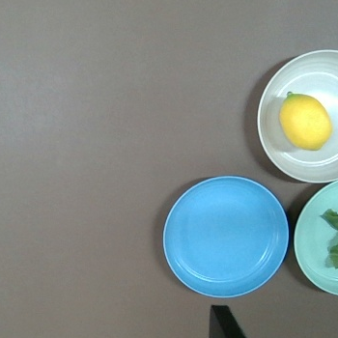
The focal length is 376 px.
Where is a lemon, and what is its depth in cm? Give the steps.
Pixel: (304, 122)
Opposite edges: (283, 101), (325, 142)
Size in the image = √((325 - 283)² + (142 - 101)²) = 59 px
Actual size ≈ 8.3 cm
Distance from the camera = focal length · actual size / size in the image = 376 · 8.3 / 59 = 52.9 cm
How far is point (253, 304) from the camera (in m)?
0.628
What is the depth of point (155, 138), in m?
0.591
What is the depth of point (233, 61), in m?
0.573
